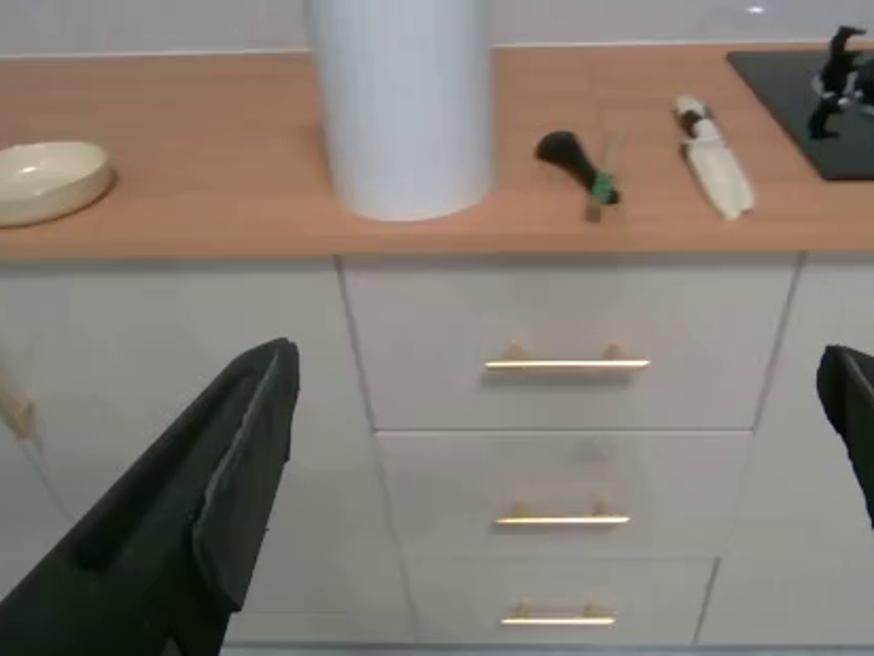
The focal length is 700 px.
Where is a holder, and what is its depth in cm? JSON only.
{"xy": [401, 105], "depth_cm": 49.7}
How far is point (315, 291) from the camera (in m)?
0.588
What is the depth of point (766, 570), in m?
0.850
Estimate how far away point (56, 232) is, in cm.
55.7
